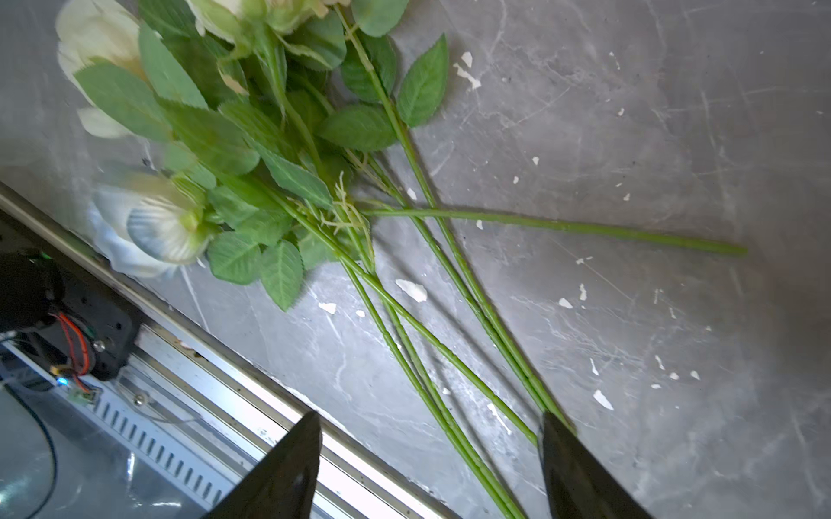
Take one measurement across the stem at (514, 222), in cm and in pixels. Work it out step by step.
Real span: about 23.9 cm
Edges: (385, 209), (745, 247)
Span in pixels = sqrt((745 - 385)^2 + (247 - 209)^2) = 362 px
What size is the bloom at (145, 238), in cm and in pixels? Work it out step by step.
Real span: about 6.7 cm
Edges: (136, 275), (162, 176)
Span in pixels = sqrt((162 - 136)^2 + (275 - 176)^2) = 102 px
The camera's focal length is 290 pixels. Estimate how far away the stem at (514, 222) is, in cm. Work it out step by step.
Depth = focal length * real span / span in pixels = 290 * 23.9 / 362 = 19.1 cm
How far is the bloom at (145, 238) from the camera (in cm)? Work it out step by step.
Depth = focal length * real span / span in pixels = 290 * 6.7 / 102 = 19.0 cm
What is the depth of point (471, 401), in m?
0.224
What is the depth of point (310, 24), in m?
0.178
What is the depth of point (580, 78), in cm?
19.5
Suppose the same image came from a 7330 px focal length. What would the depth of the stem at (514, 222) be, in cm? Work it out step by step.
Depth = focal length * real span / span in pixels = 7330 * 23.9 / 362 = 483.9 cm
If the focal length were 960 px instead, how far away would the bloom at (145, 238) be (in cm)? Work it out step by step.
Depth = focal length * real span / span in pixels = 960 * 6.7 / 102 = 63.1 cm
